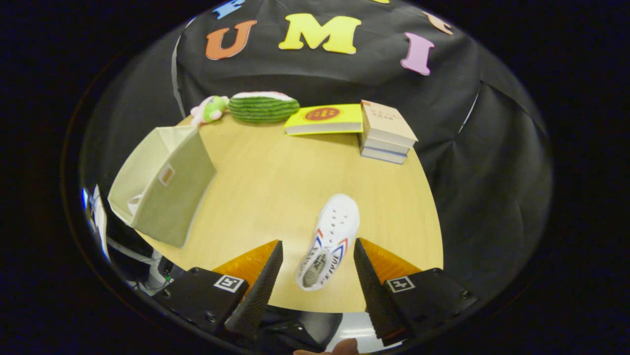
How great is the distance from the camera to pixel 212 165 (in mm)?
372

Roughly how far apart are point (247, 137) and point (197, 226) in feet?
1.32

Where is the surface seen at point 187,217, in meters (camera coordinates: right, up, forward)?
(-0.317, -0.104, 0.267)

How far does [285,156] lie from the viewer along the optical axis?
0.48 metres

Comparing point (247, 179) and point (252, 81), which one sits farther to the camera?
point (252, 81)

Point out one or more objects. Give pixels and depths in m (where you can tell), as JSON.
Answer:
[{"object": "round pale wooden table", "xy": [275, 187], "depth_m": 0.393}, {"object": "green striped watermelon-slice plush", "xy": [263, 106], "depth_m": 0.496}, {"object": "beige fabric storage box", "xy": [165, 185]}]

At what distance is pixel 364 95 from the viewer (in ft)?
2.10

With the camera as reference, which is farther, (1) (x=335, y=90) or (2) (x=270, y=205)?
(1) (x=335, y=90)

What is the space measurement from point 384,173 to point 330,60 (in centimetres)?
60.8

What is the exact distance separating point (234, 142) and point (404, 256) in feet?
2.17

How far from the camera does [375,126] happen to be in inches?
16.56

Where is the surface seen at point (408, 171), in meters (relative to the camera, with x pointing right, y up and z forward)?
(0.320, 0.030, 0.506)

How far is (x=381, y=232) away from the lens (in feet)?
1.10

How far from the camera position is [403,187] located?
17.76 inches

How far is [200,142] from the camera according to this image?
11.62 inches

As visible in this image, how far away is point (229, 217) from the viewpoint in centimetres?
31.2

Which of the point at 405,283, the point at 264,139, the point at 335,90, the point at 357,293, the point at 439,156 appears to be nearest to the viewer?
the point at 405,283

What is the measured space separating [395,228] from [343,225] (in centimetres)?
15.6
